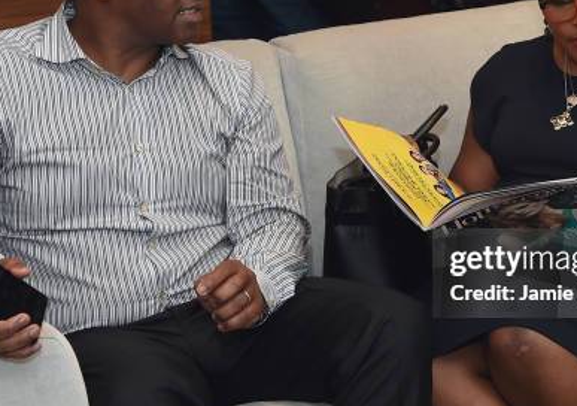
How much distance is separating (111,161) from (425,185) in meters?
0.50

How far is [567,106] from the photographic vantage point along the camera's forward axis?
230 cm

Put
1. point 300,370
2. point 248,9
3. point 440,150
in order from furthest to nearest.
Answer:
point 248,9 > point 440,150 > point 300,370

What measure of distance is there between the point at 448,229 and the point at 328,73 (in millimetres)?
480

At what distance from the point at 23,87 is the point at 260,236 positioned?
45 centimetres

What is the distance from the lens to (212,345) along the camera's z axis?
2.13 metres

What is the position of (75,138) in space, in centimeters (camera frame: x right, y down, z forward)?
(-34, -10, 215)

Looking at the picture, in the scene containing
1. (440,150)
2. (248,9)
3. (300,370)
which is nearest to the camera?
(300,370)

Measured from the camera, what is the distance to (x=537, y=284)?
216 cm

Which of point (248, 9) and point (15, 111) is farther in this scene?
point (248, 9)

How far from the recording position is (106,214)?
216 cm

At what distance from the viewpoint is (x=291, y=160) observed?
8.24 ft

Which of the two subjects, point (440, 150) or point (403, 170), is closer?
point (403, 170)

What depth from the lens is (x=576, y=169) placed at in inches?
89.5

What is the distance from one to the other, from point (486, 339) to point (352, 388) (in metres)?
0.23

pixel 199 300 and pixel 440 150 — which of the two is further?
pixel 440 150

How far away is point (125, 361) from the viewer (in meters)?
1.98

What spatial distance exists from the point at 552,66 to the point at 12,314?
1.06 m

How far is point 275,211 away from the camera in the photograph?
2.26 metres

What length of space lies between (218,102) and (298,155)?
0.33m

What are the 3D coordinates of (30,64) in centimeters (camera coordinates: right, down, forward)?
(-41, -22, 216)

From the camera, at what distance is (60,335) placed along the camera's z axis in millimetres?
1888

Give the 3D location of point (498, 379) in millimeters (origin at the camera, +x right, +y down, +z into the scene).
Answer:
(329, 277, 2105)
